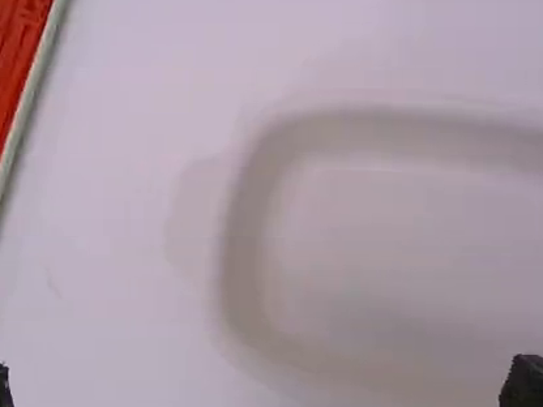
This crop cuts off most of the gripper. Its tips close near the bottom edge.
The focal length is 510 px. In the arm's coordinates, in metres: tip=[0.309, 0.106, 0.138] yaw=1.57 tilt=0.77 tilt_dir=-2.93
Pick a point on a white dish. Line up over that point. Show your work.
White dish: pixel (426, 261)
Spot straight below the gripper: (328, 371)
Offset right in the image ≈ 0.050 m
Offset up in the image ≈ 0.053 m
Image right, in the arm's axes = (cos(yaw), sin(yaw)) = (cos(1.57), sin(1.57)) = (0.001, 1.000)
Image up, in the arm's axes = (-sin(yaw), cos(yaw)) = (-1.000, 0.001)
Move = offset right · image right + offset up · image up = 0.050 · (0.001, 1.000) + 0.053 · (-1.000, 0.001) = (-0.053, 0.050) m
Goal = tip + move = (0.309, 0.106) + (-0.053, 0.050) = (0.256, 0.156) m
Distance to move = √((-0.053)² + 0.050²) = 0.073 m
Lined up to begin with (within 0.02 m)? 0.073 ≥ 0.02, so no
